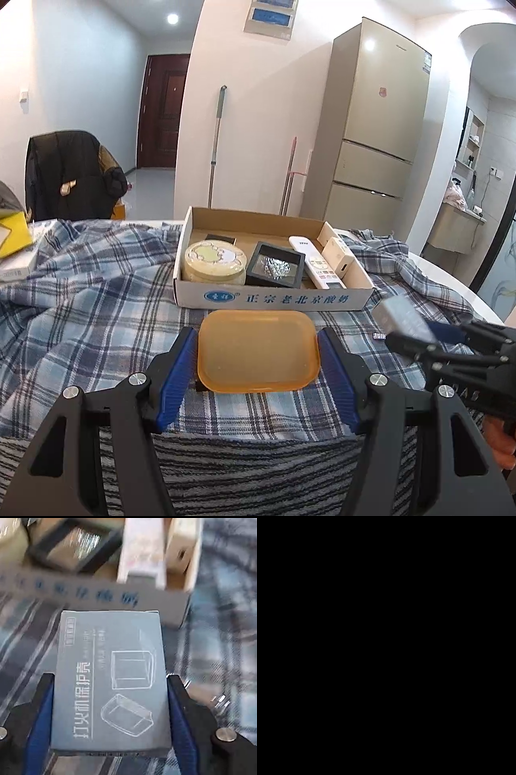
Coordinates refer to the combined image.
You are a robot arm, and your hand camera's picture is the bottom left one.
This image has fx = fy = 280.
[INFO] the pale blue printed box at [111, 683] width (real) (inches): 1.8
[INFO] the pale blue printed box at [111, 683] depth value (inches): 4.4
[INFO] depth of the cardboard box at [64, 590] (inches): 8.7
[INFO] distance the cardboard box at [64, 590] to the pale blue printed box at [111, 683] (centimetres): 12.4
